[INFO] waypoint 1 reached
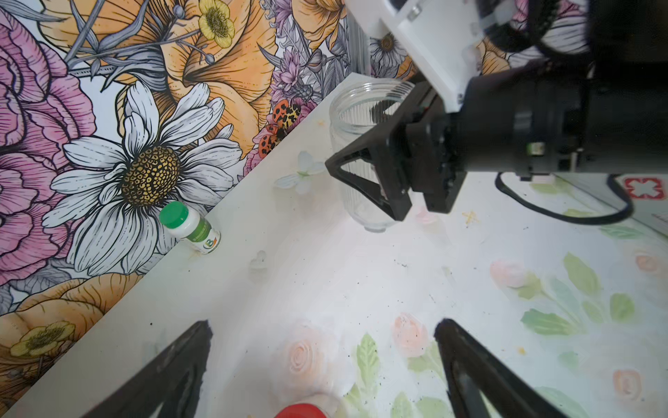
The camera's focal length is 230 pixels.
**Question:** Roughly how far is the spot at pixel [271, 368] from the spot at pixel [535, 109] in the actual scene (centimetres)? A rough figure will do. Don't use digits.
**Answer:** Thirty-eight centimetres

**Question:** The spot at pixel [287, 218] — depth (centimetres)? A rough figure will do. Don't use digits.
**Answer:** Forty-five centimetres

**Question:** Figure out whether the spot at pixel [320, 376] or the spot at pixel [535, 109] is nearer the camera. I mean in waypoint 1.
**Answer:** The spot at pixel [535, 109]

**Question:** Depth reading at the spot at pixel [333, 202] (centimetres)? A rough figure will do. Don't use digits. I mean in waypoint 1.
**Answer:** Forty-five centimetres

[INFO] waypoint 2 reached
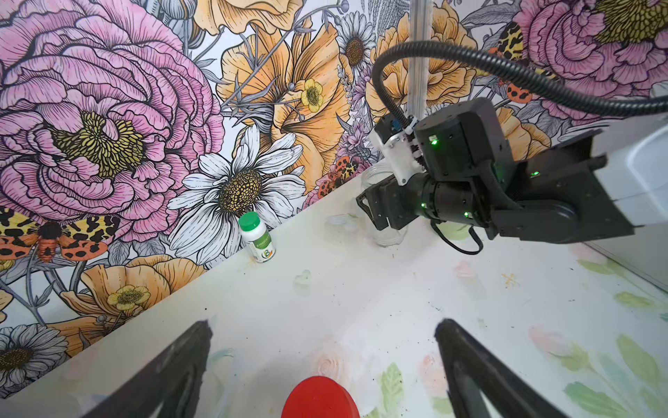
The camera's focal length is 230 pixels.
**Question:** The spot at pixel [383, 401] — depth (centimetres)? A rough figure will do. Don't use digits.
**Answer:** Thirty centimetres

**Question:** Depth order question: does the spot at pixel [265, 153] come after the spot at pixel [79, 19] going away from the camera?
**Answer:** Yes

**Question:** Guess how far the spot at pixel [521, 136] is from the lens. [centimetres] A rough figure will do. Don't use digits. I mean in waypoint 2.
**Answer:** Fifty-five centimetres

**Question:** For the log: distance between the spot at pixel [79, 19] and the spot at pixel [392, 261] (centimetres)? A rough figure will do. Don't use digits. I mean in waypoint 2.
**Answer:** Fifty-seven centimetres

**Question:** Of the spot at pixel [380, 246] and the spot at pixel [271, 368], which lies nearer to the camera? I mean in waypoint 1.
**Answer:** The spot at pixel [271, 368]

